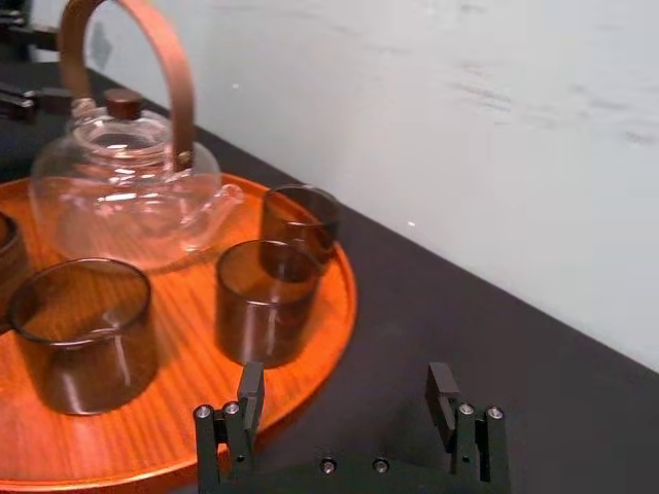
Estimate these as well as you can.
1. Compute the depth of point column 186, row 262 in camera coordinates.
336 mm
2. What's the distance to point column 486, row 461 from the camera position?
139 mm
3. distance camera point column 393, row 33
386 mm
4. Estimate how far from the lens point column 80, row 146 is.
271 mm
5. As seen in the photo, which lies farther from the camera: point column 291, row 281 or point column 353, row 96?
Point column 353, row 96
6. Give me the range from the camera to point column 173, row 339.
271 mm
